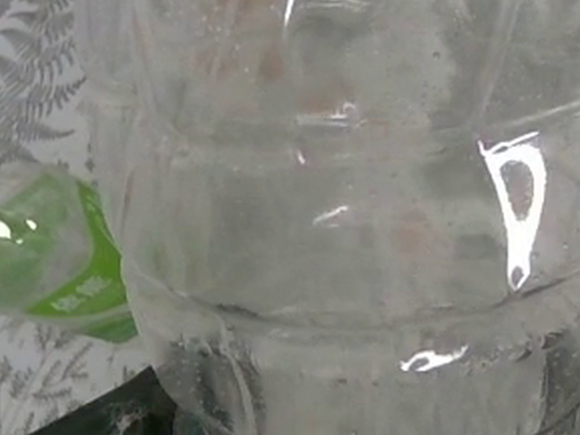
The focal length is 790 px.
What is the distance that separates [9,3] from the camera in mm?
566

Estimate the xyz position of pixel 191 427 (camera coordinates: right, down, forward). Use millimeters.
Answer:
(-15, 32, 120)

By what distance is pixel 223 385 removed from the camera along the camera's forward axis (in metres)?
0.119

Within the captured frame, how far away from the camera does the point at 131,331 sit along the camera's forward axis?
0.399 metres

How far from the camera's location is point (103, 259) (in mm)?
344

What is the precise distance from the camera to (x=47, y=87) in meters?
0.523

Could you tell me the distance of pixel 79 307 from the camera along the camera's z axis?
35.4 cm

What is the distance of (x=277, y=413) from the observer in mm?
117

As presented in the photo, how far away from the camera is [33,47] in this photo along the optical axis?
21.31 inches

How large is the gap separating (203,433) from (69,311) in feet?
0.808

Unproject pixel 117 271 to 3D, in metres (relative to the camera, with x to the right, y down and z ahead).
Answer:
(-0.074, 0.024, 0.352)

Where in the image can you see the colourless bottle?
[376, 223]
